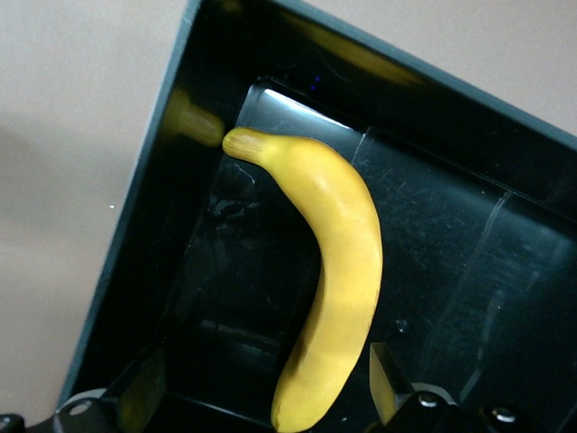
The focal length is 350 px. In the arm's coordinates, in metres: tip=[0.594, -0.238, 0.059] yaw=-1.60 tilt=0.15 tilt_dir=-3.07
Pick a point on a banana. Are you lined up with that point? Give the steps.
Banana: pixel (321, 184)
Spot straight below the gripper: (274, 289)
Gap right in the image ~ 0.029 m
Gap up in the image ~ 0.073 m
Image right, in the arm's axes = (cos(yaw), sin(yaw)) = (cos(-1.60), sin(-1.60)) = (-0.029, -1.000)
Image up, in the arm's axes = (-sin(yaw), cos(yaw)) = (1.000, -0.029)
Move = gap right * image right + gap up * image up = 0.029 * (-0.029, -1.000) + 0.073 * (1.000, -0.029) = (0.072, -0.031) m
New position = tip + move = (0.594, -0.238) + (0.072, -0.031) = (0.666, -0.269) m
Distance to move = sqrt(0.072**2 + (-0.031)**2) = 0.078 m
Lined up (within 0.02 m)? 0.078 >= 0.02, so no
